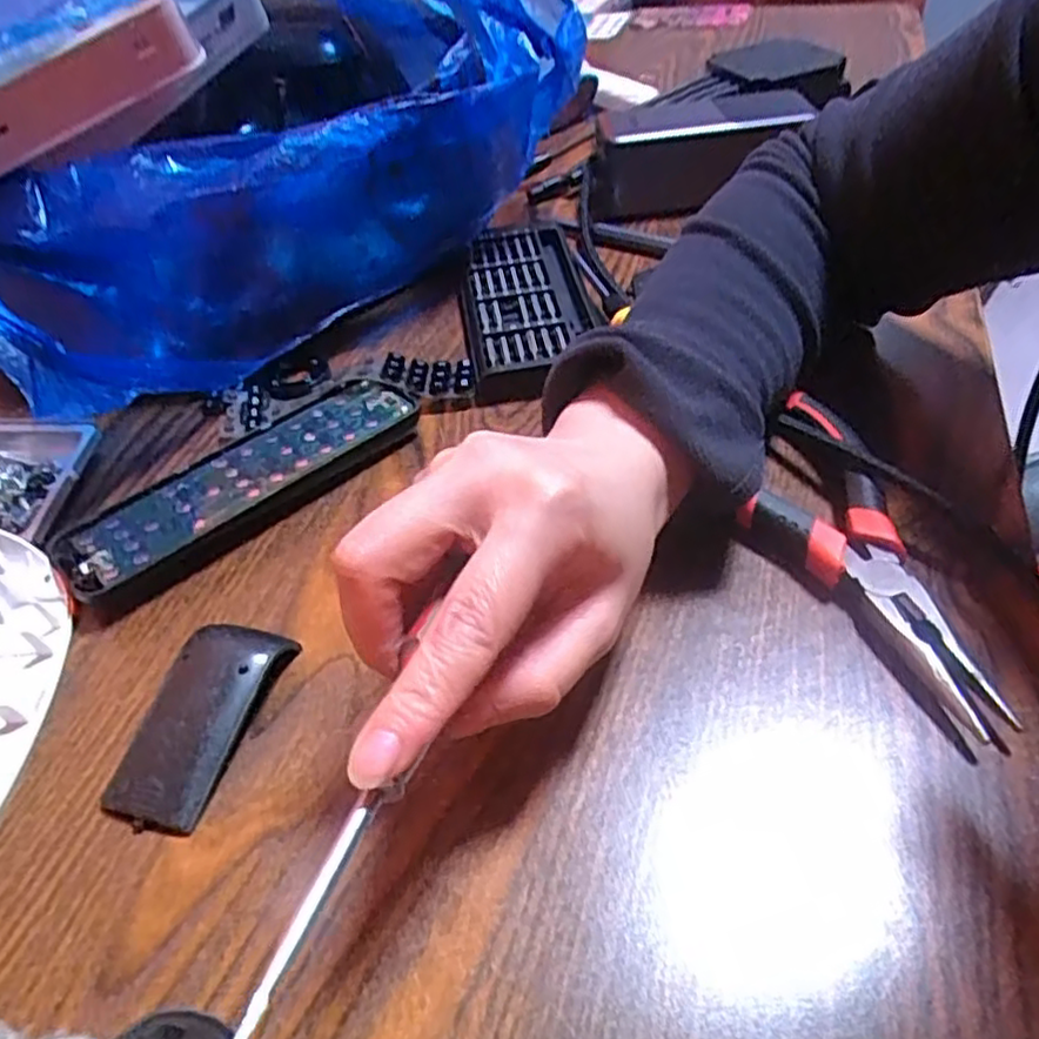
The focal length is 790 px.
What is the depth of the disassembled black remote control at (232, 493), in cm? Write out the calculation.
Opposite edges: (70, 581), (413, 400)
Physical size across the line of sight ≈ 16.5 cm
Size in the image = √((413 - 70)² + (581 - 400)²) = 388 px
Depth = focal length · physical size / size in the image = 790 · 16.5 / 388 = 33.6 cm
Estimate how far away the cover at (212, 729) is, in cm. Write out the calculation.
Opposite edges: (255, 629), (135, 828)
Physical size across the line of sight ≈ 7.5 cm
Size in the image = √((255 - 135)² + (828 - 629)²) = 232 px
Depth = focal length · physical size / size in the image = 790 · 7.5 / 232 = 25.5 cm
